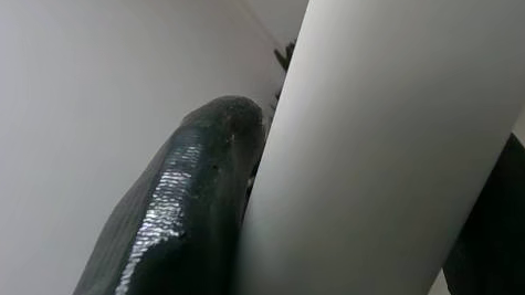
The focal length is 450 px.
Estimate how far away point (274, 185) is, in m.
0.06
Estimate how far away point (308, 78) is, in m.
0.06
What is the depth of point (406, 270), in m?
0.07
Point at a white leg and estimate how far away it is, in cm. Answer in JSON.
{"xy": [420, 59], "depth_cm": 5.7}
